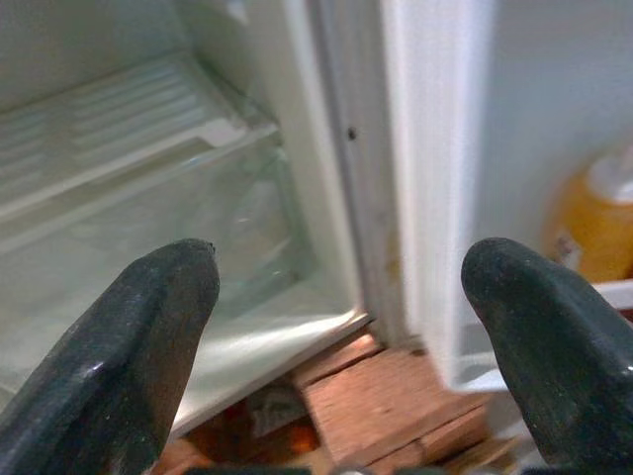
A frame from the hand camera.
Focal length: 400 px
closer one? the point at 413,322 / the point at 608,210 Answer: The point at 608,210.
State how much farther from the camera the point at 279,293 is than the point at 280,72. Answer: About 0.211 m.
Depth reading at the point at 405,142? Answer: About 0.244 m.
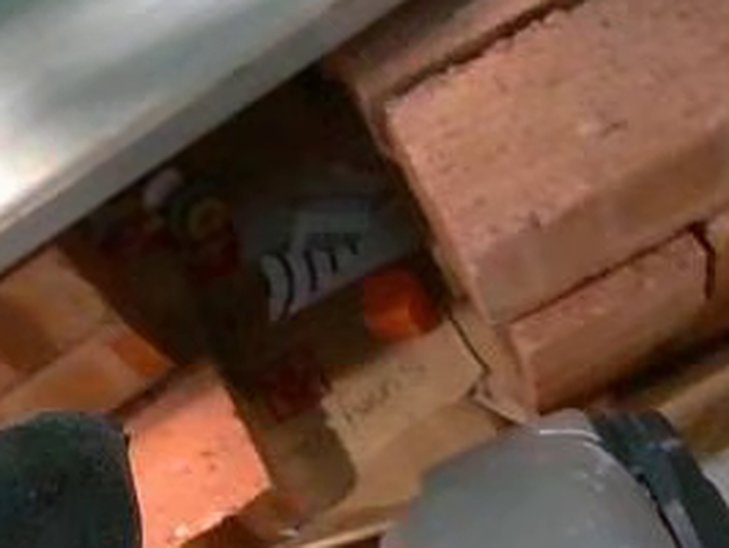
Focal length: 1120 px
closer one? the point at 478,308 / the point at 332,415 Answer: The point at 478,308.
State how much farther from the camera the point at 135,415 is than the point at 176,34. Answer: About 0.126 m.
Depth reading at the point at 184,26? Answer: About 0.472 m.
